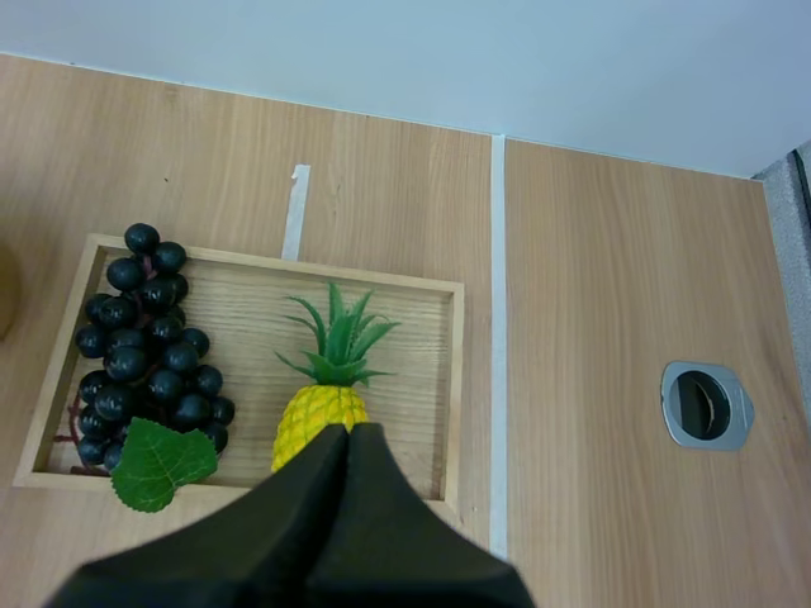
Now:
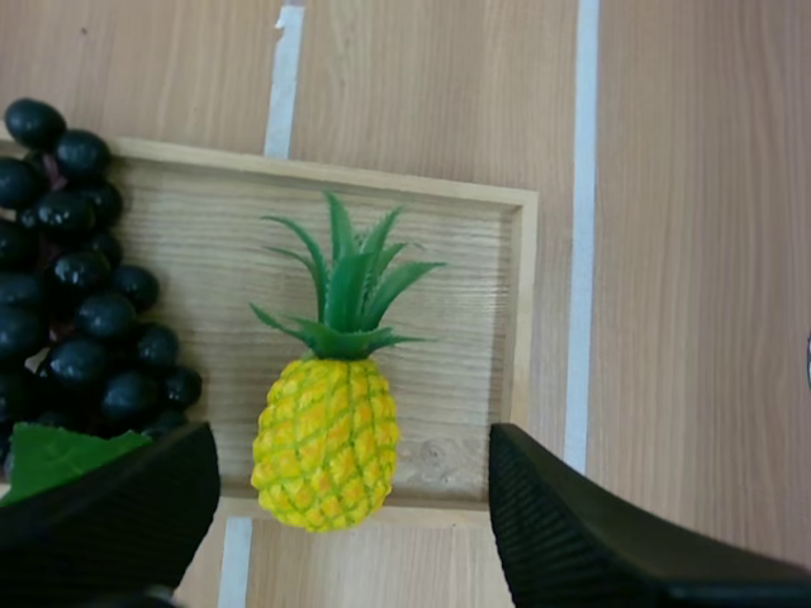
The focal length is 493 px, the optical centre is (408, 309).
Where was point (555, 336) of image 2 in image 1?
[482, 382]
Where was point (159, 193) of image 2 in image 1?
[211, 282]
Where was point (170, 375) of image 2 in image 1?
[215, 401]
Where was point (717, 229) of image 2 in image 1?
[592, 309]
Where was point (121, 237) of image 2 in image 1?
[184, 310]
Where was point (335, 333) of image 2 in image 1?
[331, 366]
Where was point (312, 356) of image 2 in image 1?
[315, 383]
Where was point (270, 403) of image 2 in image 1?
[287, 414]
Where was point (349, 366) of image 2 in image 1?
[339, 388]
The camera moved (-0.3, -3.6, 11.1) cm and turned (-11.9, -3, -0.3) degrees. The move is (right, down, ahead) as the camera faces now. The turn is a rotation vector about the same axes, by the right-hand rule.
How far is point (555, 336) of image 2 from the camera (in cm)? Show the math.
Match in image 1: (482, 382)
Lens distortion: small
With the camera's turn undone = (482, 382) rotated by (11.9, 3, 0.3) degrees = (508, 280)
Disparity in y = 280 - 336 = -56 px
Pixels from centre = 280 - 309 = -29 px
Depth = (focal length * move down - pixels from centre * move ahead) / disparity = (493 * (-3.6) - (-29) * 11.1) / (-56) = (-1774.8 - (-321.9)) / (-56) = -1452.9 / (-56) = 25.9 cm
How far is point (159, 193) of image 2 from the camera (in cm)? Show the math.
Match in image 1: (211, 282)
Lens distortion: small
With the camera's turn undone = (211, 282) rotated by (11.9, 3, 0.3) degrees = (235, 177)
Disparity in x = 235 - 159 = 76 px
Pixels from centre = 235 - 408 = -173 px
Depth = (focal length * move right - pixels from centre * move ahead) / disparity = (493 * (-0.3) - (-173) * 11.1) / 76 = (-147.9 - (-1920.3)) / 76 = 1772.4 / 76 = 23.3 cm
